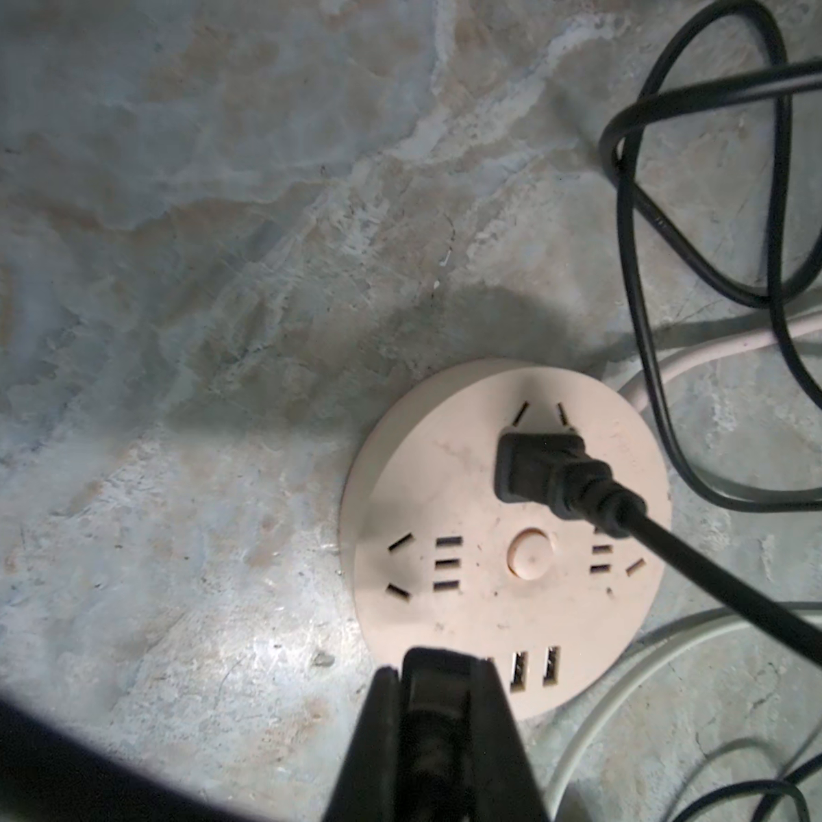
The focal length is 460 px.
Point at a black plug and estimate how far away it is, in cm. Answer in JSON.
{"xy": [545, 472], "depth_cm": 11.9}
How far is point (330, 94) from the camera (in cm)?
13.0
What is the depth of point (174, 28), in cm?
11.7
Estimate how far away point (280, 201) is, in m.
0.130
